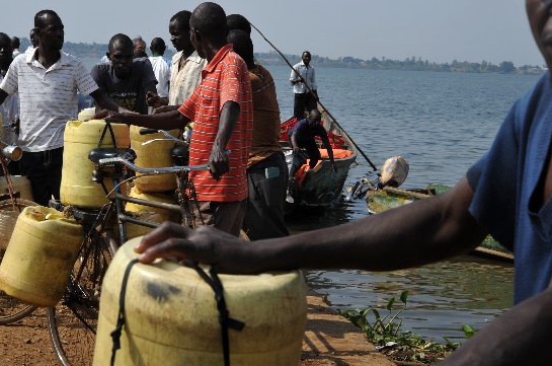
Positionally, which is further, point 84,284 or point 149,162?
point 149,162

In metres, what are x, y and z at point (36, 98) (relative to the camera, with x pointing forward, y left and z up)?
(7.35, 1.85, 0.65)

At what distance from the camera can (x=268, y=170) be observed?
663cm

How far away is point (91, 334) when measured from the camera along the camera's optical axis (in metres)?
6.00

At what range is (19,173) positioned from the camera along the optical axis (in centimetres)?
814

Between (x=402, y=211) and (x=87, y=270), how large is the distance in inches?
156

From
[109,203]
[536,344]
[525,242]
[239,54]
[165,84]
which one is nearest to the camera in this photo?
[536,344]

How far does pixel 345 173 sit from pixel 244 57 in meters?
11.6

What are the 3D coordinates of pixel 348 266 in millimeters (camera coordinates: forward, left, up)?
(2088, -159, -181)

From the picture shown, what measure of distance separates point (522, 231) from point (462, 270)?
43.1 feet

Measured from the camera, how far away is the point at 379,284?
42.1 feet

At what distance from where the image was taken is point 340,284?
12731 mm

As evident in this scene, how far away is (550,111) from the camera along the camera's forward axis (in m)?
1.77

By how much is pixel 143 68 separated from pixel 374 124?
163 ft

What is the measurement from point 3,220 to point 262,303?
4.87m

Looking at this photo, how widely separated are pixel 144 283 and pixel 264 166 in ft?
14.8

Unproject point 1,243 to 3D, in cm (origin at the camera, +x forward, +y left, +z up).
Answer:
(678, 196, -43)

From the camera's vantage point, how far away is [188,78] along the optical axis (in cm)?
804

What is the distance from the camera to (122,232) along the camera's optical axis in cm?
538

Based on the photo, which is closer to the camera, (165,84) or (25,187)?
(25,187)

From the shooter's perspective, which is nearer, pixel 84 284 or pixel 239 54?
pixel 84 284

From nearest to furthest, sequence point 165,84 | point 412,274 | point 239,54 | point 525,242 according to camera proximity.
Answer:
1. point 525,242
2. point 239,54
3. point 165,84
4. point 412,274

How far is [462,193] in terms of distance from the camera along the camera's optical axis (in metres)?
1.98
